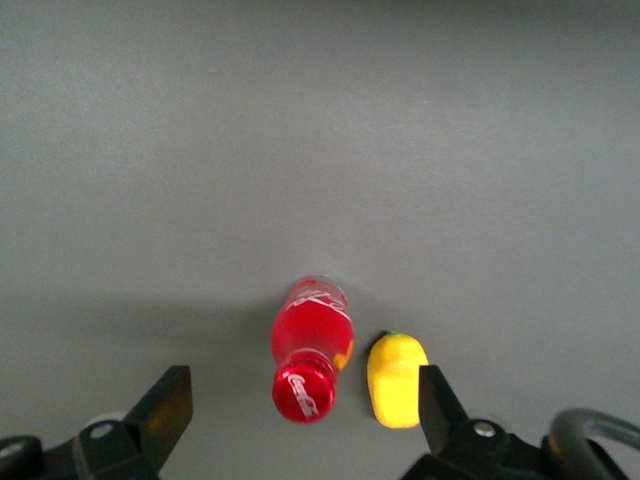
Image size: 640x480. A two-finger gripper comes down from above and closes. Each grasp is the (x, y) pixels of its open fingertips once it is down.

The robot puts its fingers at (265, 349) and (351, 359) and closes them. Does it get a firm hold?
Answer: Yes

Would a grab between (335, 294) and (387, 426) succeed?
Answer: No

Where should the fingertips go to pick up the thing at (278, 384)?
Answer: [[257, 360], [356, 363]]

